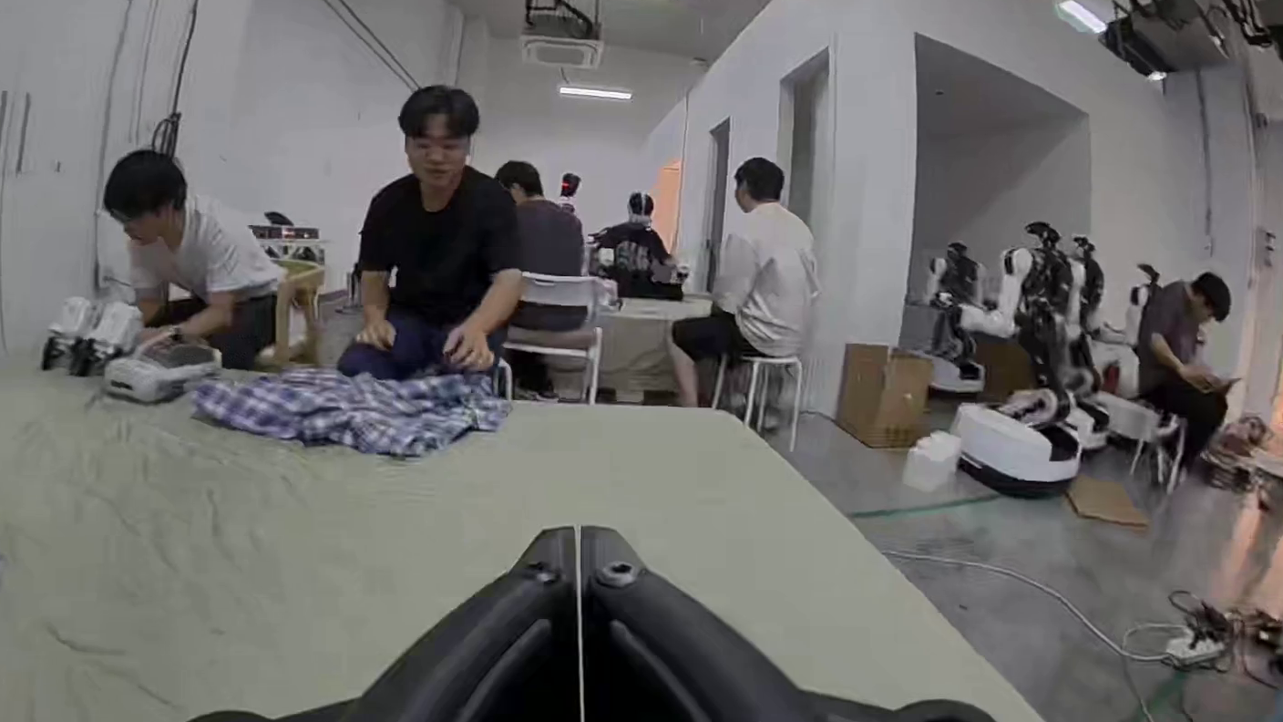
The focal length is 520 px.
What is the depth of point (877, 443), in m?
2.251
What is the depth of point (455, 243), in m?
1.405
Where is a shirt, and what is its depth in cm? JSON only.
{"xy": [449, 254], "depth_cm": 140.9}
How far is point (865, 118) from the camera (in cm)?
252.1
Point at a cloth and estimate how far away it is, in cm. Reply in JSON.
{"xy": [316, 405], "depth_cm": 84.6}
